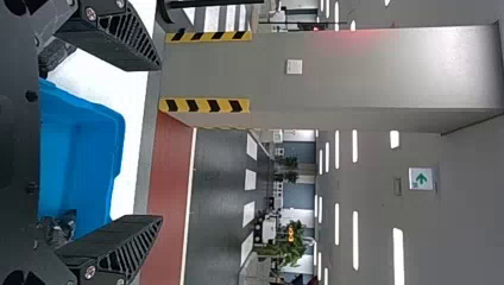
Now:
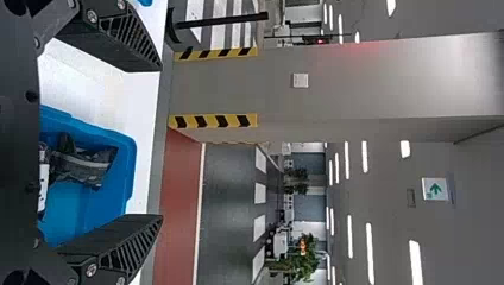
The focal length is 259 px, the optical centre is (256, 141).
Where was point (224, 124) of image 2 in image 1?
[215, 108]
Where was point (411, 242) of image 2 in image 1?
[395, 230]
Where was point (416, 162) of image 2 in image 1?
[405, 152]
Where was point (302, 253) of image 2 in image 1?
[290, 239]
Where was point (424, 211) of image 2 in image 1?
[410, 201]
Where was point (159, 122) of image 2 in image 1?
[150, 105]
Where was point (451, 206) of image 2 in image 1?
[435, 195]
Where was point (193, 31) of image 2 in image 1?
[186, 12]
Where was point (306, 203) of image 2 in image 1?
[295, 191]
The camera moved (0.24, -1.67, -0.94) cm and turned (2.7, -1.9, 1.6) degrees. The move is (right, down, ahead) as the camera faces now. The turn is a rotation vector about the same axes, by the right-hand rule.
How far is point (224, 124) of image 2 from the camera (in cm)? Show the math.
In image 1: (215, 108)
Lens distortion: small
Corrected for the turn = (215, 108) rotated by (-2.7, 1.9, -1.6) degrees = (223, 121)
Parallax in y = 121 - 124 = -3 px, too small to triangulate
Estimated depth ≈ 220.1 cm
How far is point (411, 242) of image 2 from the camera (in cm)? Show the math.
In image 1: (395, 230)
Lens distortion: small
Corrected for the turn = (395, 230) rotated by (-2.7, 1.9, -1.6) degrees = (412, 242)
Parallax in x = 412 - 411 = 1 px, too small to triangulate
Estimated depth ≈ 350.0 cm
